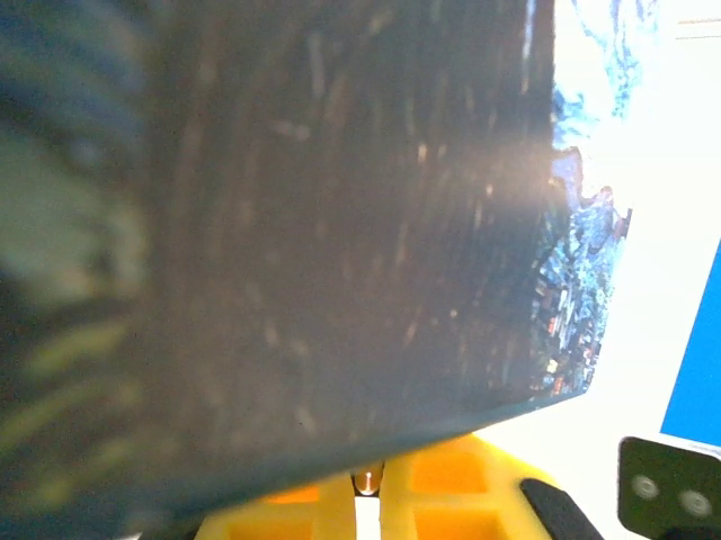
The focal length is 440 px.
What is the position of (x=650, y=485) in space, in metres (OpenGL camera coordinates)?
(0.124, -0.093, -0.188)

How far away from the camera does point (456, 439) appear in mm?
76

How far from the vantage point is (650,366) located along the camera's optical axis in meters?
0.572

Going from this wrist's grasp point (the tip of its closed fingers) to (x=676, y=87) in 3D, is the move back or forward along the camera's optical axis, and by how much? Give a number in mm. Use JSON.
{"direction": "forward", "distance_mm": 502}

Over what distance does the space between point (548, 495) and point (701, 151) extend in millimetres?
687

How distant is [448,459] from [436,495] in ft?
0.036

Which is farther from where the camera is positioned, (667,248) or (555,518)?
(667,248)

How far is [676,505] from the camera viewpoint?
0.182 m

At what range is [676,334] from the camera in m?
0.562

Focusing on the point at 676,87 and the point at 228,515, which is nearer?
the point at 228,515

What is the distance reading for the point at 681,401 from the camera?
0.551m

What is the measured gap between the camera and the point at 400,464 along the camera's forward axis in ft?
0.225

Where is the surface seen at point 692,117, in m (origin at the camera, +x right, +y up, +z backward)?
(0.439, 0.202, -0.582)

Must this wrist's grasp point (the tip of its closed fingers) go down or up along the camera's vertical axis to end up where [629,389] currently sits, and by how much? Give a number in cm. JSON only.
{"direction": "down", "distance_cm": 12.5}

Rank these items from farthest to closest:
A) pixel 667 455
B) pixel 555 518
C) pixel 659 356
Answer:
pixel 659 356 → pixel 667 455 → pixel 555 518

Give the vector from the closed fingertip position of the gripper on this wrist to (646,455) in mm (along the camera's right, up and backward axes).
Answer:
(123, -47, -98)

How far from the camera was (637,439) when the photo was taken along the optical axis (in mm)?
196

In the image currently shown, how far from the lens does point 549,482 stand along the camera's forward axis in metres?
0.063

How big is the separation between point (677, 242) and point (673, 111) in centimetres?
18.0

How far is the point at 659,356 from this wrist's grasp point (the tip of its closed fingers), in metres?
0.616

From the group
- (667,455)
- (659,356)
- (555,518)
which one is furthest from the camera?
(659,356)

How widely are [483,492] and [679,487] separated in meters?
0.177

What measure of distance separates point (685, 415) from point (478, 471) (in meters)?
0.635

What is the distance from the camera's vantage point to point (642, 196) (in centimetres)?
60.0

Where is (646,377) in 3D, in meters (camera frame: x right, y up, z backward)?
(0.372, -0.141, -0.573)

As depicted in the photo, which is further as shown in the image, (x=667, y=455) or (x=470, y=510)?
(x=667, y=455)

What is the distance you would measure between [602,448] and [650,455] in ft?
1.550
